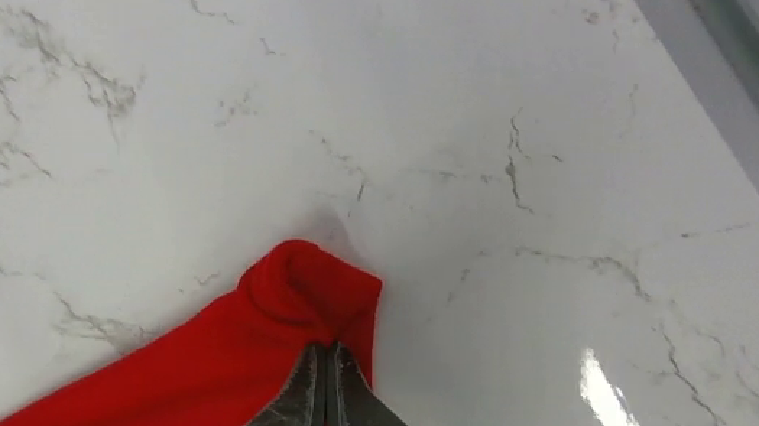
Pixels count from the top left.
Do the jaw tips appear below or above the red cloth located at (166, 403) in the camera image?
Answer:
Above.
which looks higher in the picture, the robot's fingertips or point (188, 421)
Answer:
The robot's fingertips.
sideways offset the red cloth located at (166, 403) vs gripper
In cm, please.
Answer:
Left 5.0 cm.
